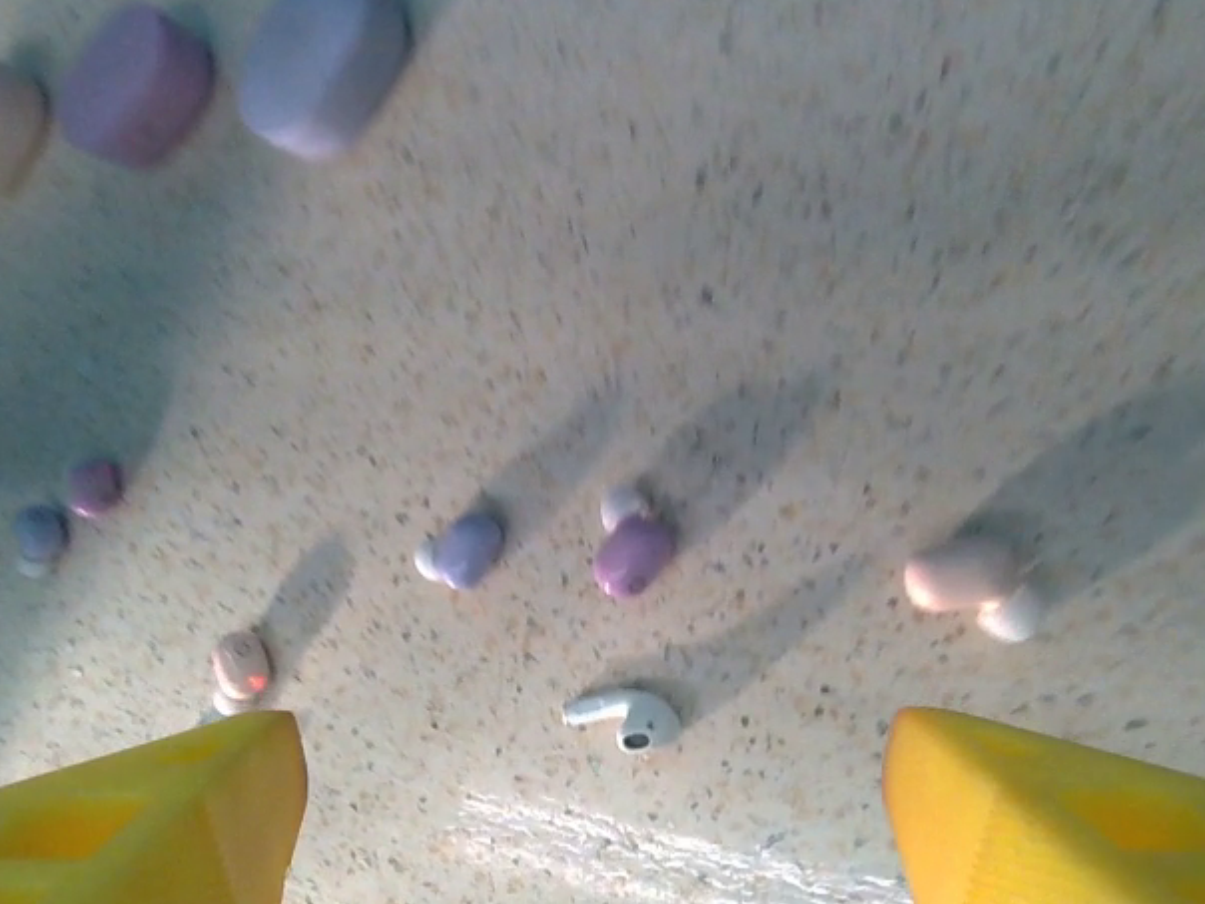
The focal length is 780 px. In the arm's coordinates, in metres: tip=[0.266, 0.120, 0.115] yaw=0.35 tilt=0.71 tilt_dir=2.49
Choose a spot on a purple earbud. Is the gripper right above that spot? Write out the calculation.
Purple earbud: at (635, 555)
Where the gripper would land: (773, 651)
Error right in the picture ≈ -0.030 m
Error up in the picture ≈ 0.023 m
Picture right, in the arm's axes = (cos(yaw), sin(yaw)) = (cos(0.35), sin(0.35)) = (0.939, 0.343)
Picture up, in the arm's axes = (-sin(yaw), cos(yaw)) = (-0.343, 0.939)
Move = error right × picture right + error up × picture up = -0.030 × (0.939, 0.343) + 0.023 × (-0.343, 0.939) = (-0.036, 0.011) m
New position = tip + move = (0.266, 0.120) + (-0.036, 0.011) = (0.230, 0.131) m
Length of the move = √((-0.036)² + 0.011²) = 0.038 m
Lined up (within 0.02 m)? 0.038 ≥ 0.02, so no
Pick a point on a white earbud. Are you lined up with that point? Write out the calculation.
White earbud: at (625, 719)
Where the gripper would land: (773, 651)
Error right in the picture ≈ -0.034 m
Error up in the picture ≈ -0.016 m
Picture right, in the arm's axes = (cos(yaw), sin(yaw)) = (cos(0.35), sin(0.35)) = (0.939, 0.343)
Picture up, in the arm's axes = (-sin(yaw), cos(yaw)) = (-0.343, 0.939)
Move = error right × picture right + error up × picture up = -0.034 × (0.939, 0.343) + (-0.016) × (-0.343, 0.939) = (-0.026, -0.027) m
New position = tip + move = (0.266, 0.120) + (-0.026, -0.027) = (0.240, 0.093) m
Length of the move = √((-0.026)² + (-0.027)²) = 0.037 m
Lined up (within 0.02 m)? 0.037 ≥ 0.02, so no
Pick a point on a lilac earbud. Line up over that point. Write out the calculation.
Lilac earbud: at (467, 551)
Where the gripper would land: (773, 651)
Error right in the picture ≈ -0.077 m
Error up in the picture ≈ 0.024 m
Picture right, in the arm's axes = (cos(yaw), sin(yaw)) = (cos(0.35), sin(0.35)) = (0.939, 0.343)
Picture up, in the arm's axes = (-sin(yaw), cos(yaw)) = (-0.343, 0.939)
Move = error right × picture right + error up × picture up = -0.077 × (0.939, 0.343) + 0.024 × (-0.343, 0.939) = (-0.081, -0.004) m
New position = tip + move = (0.266, 0.120) + (-0.081, -0.004) = (0.185, 0.116) m
Length of the move = √((-0.081)² + (-0.004)²) = 0.081 m
Lined up before the move (within 0.02 m)? 0.081 ≥ 0.02, so no
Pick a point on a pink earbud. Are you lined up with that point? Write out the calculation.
Pink earbud: at (962, 573)
Where the gripper would land: (773, 651)
Error right in the picture ≈ 0.043 m
Error up in the picture ≈ 0.018 m
Picture right, in the arm's axes = (cos(yaw), sin(yaw)) = (cos(0.35), sin(0.35)) = (0.939, 0.343)
Picture up, in the arm's axes = (-sin(yaw), cos(yaw)) = (-0.343, 0.939)
Move = error right × picture right + error up × picture up = 0.043 × (0.939, 0.343) + 0.018 × (-0.343, 0.939) = (0.034, 0.032) m
New position = tip + move = (0.266, 0.120) + (0.034, 0.032) = (0.300, 0.152) m
Length of the move = √(0.034² + 0.032²) = 0.047 m
Lined up (within 0.02 m)? 0.047 ≥ 0.02, so no
